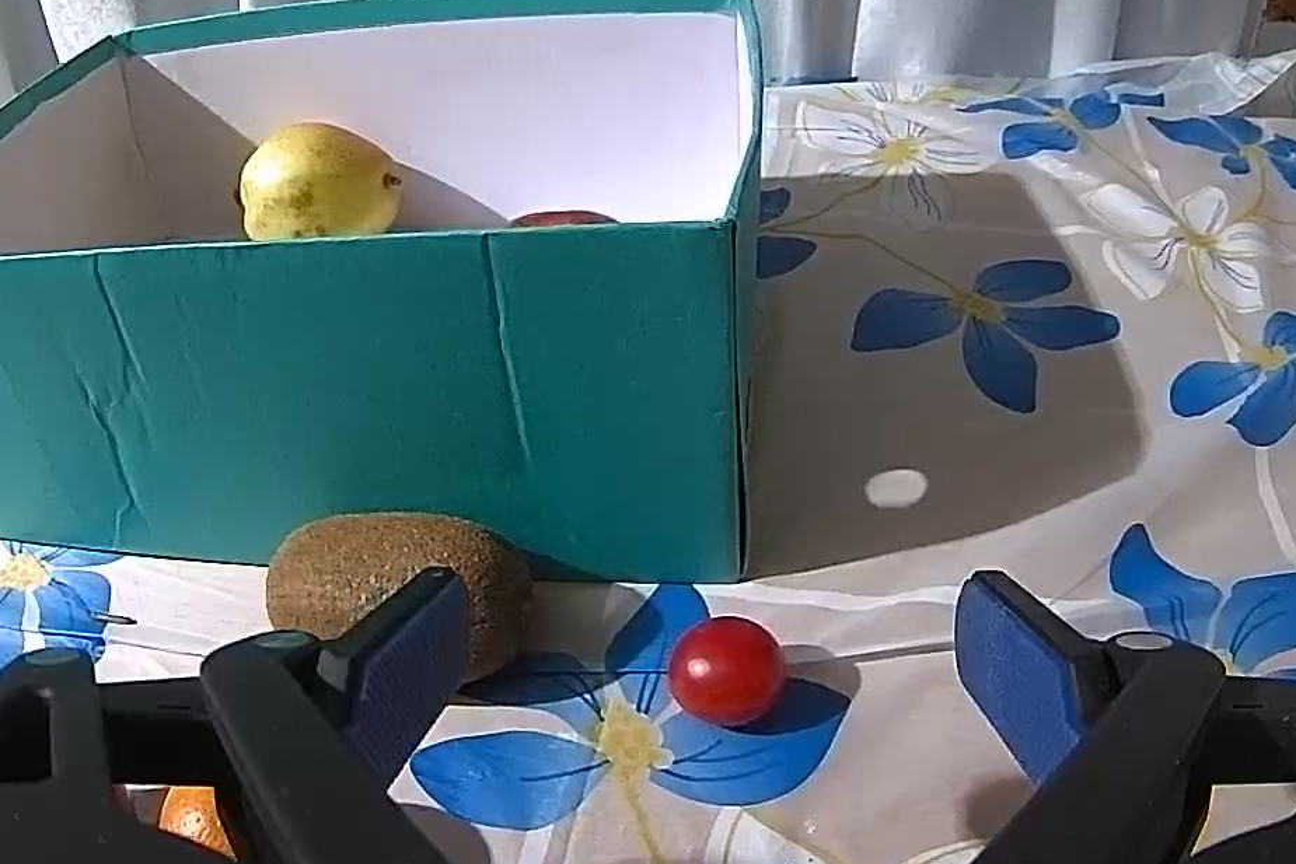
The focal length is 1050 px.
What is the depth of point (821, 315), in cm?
38.8
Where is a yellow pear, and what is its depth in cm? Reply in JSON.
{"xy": [317, 178], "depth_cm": 38.9}
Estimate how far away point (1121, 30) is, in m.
0.563
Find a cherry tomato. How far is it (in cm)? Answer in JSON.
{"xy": [730, 671], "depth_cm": 23.4}
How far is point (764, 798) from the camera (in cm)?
22.5
